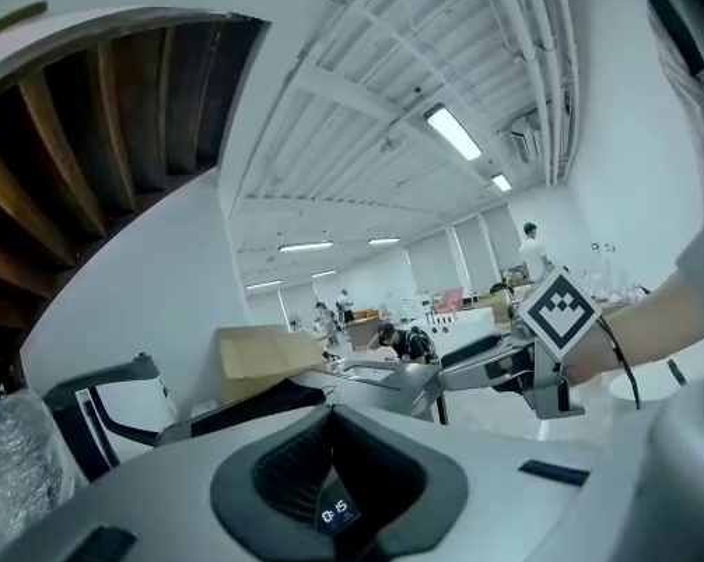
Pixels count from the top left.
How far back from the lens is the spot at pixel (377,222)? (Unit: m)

I'd estimate 4.67 m.

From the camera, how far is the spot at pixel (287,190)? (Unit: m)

It's 2.55 m away.

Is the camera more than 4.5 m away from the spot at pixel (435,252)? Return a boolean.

True

